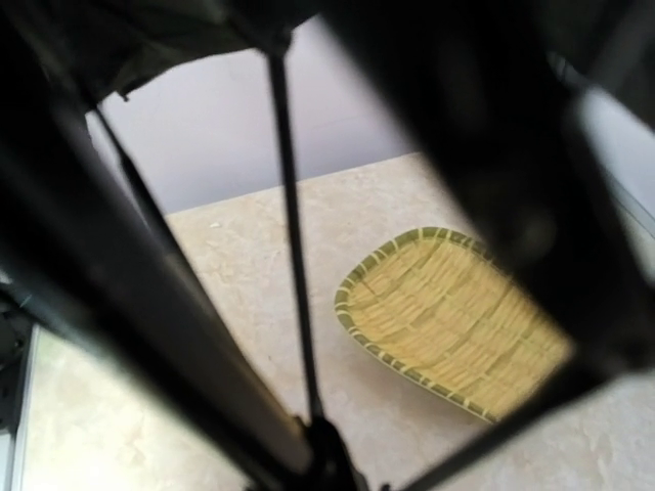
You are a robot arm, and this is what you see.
1. What's the camera's distance to the woven straw tray at pixel (461, 317), in centimeters?
The image puts the woven straw tray at pixel (461, 317) at a depth of 48.8 centimetres.
2. Please tell me the depth of the spot at (280, 224) as seen from the camera. In centimeters, please.
The camera sees the spot at (280, 224) at a depth of 62.6 centimetres.
3. whats closer to the camera the spot at (295, 332) or the spot at (179, 444)
In this photo, of the spot at (295, 332) and the spot at (179, 444), the one closer to the camera is the spot at (179, 444).
4. What's the depth of the spot at (115, 108) in this frame, in centimeters?
The distance between the lens and the spot at (115, 108) is 59.2 centimetres.
5. dist the woven straw tray at pixel (461, 317) to the spot at (506, 406), in centimeters?
The straight-line distance between the woven straw tray at pixel (461, 317) and the spot at (506, 406) is 11.0 centimetres.
